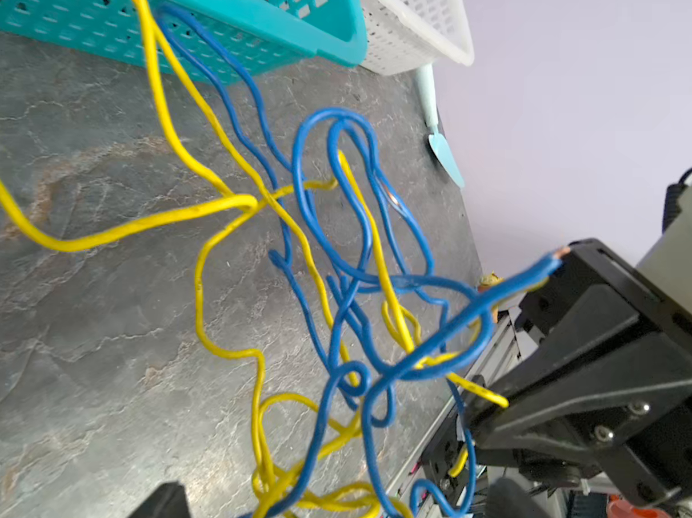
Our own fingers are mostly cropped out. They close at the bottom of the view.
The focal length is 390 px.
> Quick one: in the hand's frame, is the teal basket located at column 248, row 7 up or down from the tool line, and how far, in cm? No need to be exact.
Up 11 centimeters.
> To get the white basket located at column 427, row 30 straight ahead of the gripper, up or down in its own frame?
Up.
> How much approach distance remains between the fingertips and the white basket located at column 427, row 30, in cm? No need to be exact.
34 centimeters.
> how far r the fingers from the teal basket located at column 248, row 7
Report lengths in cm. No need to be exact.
18 centimeters.
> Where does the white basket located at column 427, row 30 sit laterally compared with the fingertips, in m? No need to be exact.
Right 0.09 meters.
